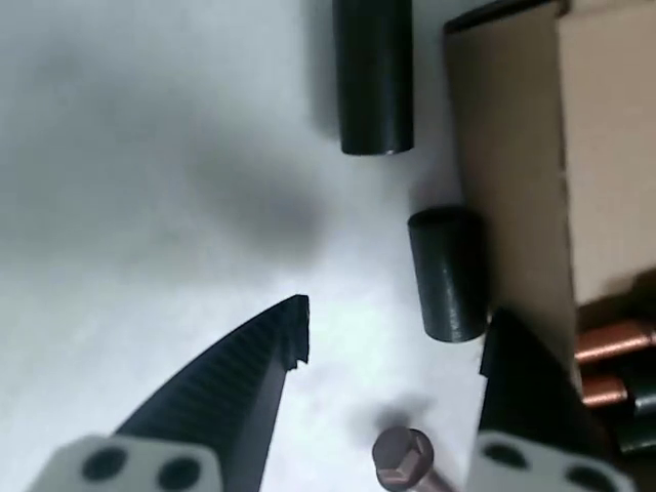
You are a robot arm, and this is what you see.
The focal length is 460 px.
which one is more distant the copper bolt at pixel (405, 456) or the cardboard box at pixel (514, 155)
That would be the copper bolt.
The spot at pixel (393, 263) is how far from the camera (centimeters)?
Roughly 12.8 cm.
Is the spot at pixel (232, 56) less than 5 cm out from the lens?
No.
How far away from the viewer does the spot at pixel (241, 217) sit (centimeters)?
About 12.0 cm from the camera.
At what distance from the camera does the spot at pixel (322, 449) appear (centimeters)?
It's about 14.9 cm away.
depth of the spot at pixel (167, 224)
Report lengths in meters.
Depth: 0.120 m.
